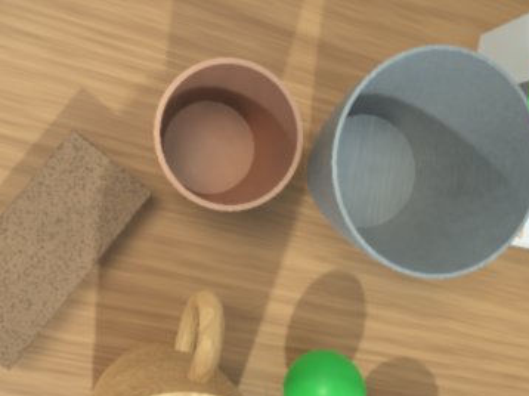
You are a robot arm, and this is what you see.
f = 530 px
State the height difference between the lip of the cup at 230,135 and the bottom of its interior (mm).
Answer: 59
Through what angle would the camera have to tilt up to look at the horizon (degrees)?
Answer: 76
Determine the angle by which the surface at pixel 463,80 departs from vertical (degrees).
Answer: 9
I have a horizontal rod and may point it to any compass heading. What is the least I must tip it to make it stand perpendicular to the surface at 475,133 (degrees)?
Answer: 11
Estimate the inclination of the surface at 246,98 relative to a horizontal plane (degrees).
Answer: 84
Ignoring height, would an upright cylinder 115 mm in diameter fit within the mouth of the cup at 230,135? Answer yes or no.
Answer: no
